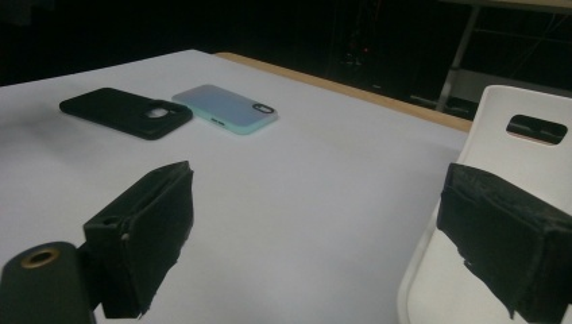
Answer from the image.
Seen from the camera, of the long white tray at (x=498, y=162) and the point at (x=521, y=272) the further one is the long white tray at (x=498, y=162).
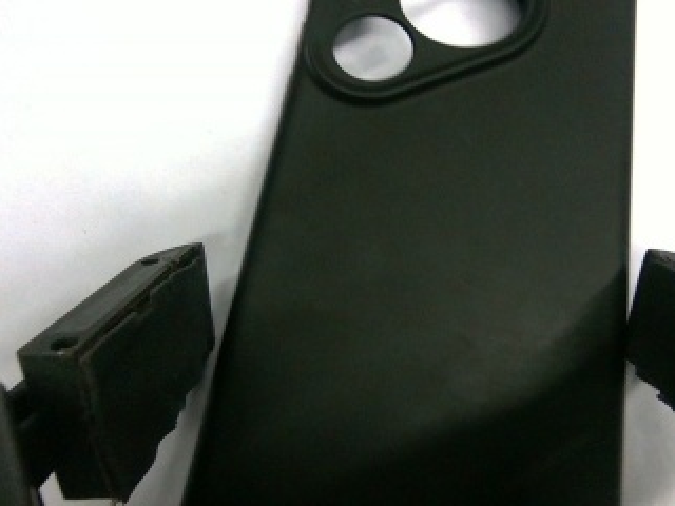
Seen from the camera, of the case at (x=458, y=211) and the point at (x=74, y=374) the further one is the case at (x=458, y=211).
